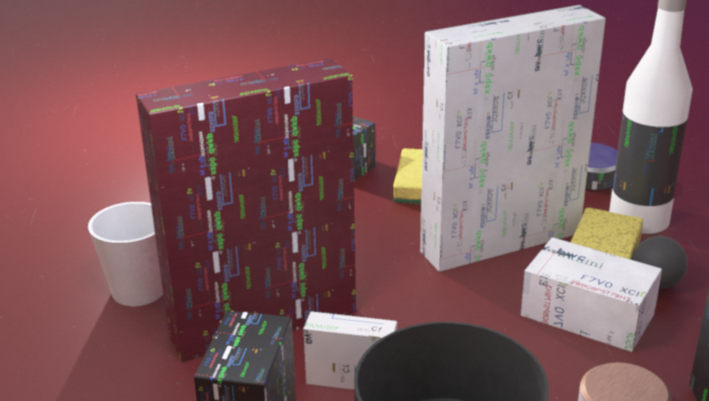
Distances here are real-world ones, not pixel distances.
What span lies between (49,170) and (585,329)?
31.31 inches

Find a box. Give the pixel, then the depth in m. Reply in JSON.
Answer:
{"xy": [507, 133], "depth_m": 1.115}

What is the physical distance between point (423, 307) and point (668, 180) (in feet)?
1.162

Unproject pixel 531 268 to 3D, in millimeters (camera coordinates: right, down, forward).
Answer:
(193, 74, 1065)

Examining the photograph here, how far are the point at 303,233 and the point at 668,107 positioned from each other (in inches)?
18.34

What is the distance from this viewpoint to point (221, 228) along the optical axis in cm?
97.5

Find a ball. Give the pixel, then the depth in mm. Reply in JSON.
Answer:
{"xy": [663, 259], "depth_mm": 1097}

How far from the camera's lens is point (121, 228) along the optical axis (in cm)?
114.1

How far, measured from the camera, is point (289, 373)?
836 mm

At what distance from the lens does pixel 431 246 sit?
117.6 cm

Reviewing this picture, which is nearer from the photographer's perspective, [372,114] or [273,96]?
[273,96]

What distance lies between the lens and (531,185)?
1.167 metres

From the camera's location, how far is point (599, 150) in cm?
136.2

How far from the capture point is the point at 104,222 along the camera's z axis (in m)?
1.122

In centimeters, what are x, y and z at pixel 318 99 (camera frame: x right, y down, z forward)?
(-3.5, -9.8, 95.4)

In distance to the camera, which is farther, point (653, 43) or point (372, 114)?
point (372, 114)

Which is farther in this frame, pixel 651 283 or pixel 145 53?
pixel 145 53

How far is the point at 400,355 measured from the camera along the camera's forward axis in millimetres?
931

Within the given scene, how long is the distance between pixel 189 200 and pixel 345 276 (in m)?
0.213
